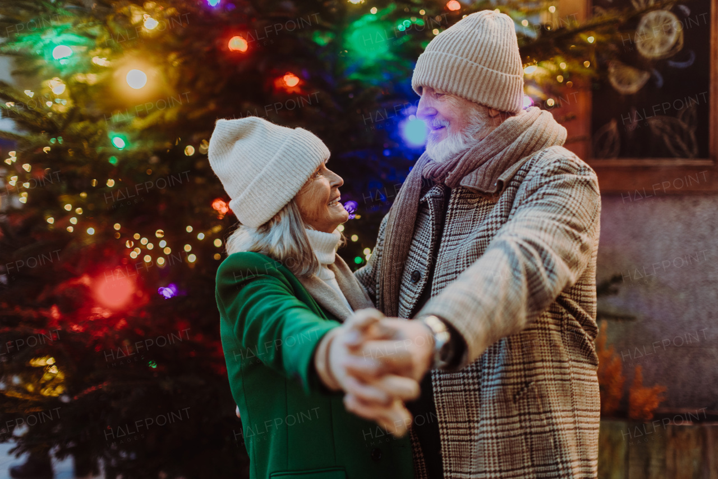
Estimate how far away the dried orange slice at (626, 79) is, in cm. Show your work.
Opposite edges: (608, 64), (648, 79)
Actual size: about 29.7 cm
Size in the image = sqrt((648 - 608)^2 + (79 - 64)^2) = 43 px
Focal length: about 520 px
Distance from the camera = focal length * actual size / size in the image = 520 * 29.7 / 43 = 359.2 cm
